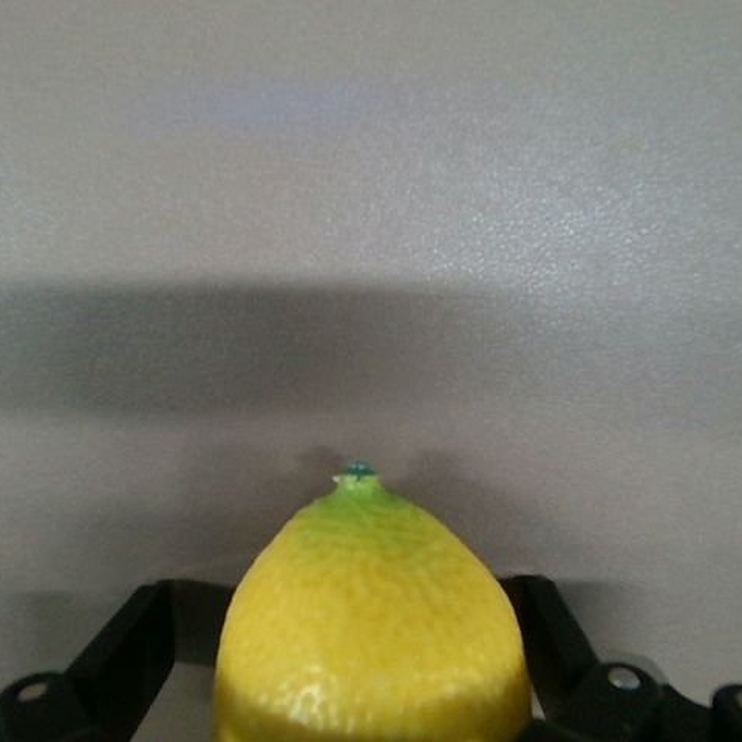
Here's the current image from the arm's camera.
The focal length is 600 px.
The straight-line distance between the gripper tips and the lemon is 67 mm.
